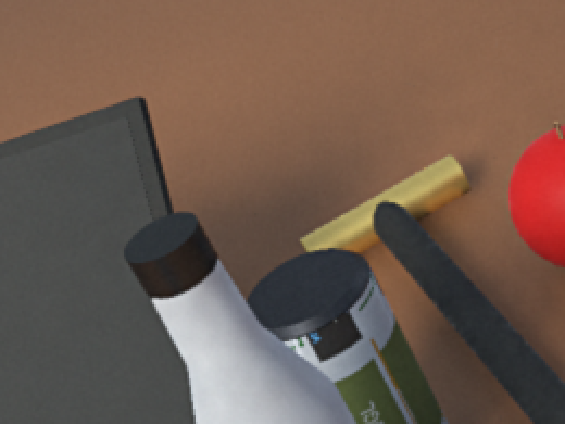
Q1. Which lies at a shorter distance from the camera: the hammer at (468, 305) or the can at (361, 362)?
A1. The can.

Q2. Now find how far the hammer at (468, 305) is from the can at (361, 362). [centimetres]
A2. Approx. 13.4 cm.

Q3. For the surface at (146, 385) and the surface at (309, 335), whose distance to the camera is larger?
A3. The surface at (146, 385).

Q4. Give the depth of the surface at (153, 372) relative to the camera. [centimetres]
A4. Approx. 76.7 cm.

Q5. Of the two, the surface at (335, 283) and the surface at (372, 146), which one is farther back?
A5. The surface at (372, 146).

